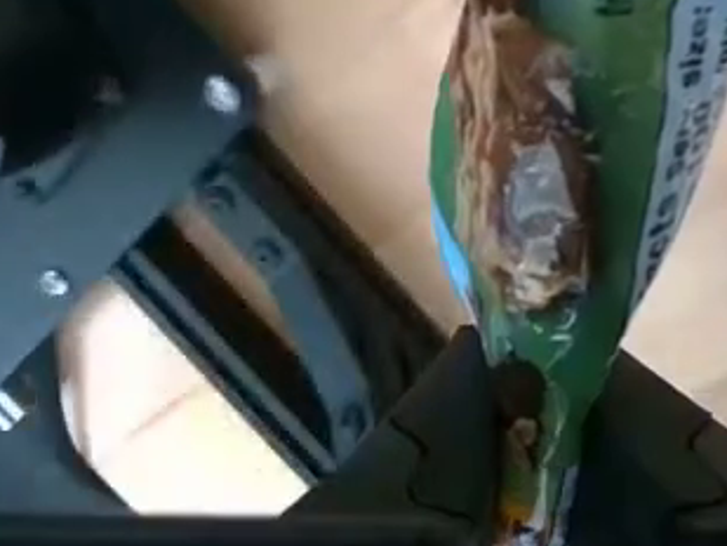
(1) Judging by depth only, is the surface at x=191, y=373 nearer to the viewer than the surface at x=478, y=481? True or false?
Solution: False.
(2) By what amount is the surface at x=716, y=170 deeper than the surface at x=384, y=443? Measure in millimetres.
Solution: Just about 131 mm.
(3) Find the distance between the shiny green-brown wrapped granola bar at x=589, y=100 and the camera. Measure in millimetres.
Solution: It's roughly 63 mm from the lens.
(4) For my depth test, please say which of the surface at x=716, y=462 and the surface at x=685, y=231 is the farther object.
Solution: The surface at x=685, y=231 is deeper.
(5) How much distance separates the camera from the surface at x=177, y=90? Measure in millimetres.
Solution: The depth is 225 mm.
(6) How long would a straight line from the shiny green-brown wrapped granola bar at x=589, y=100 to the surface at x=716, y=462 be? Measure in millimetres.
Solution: Close to 33 mm.
